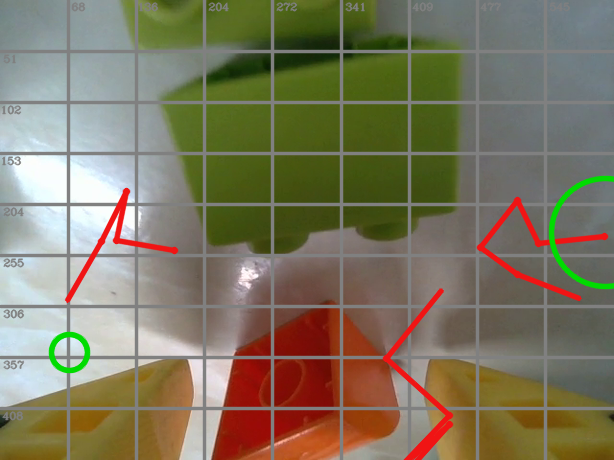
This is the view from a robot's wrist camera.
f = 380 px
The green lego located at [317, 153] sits 0.04 meters from the camera.
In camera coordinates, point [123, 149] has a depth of 0.07 meters.
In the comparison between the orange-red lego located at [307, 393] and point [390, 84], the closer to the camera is point [390, 84].
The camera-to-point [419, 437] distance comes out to 0.12 meters.
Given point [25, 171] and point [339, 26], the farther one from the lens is point [25, 171].
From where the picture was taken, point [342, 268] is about 0.09 meters away.
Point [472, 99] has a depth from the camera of 0.07 meters.
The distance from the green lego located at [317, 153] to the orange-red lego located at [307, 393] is 0.05 meters.
